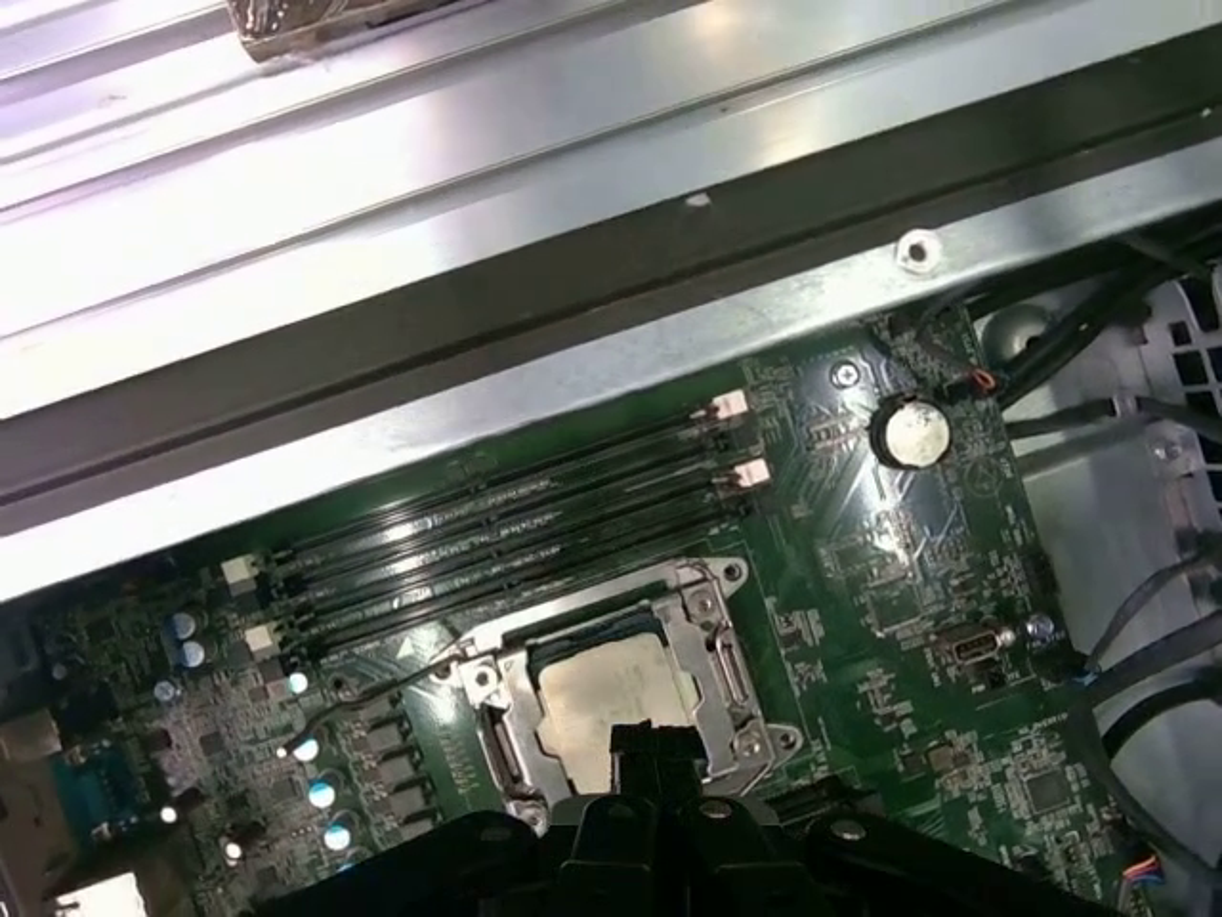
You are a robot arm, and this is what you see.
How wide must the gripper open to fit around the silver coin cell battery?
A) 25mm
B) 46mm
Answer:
A
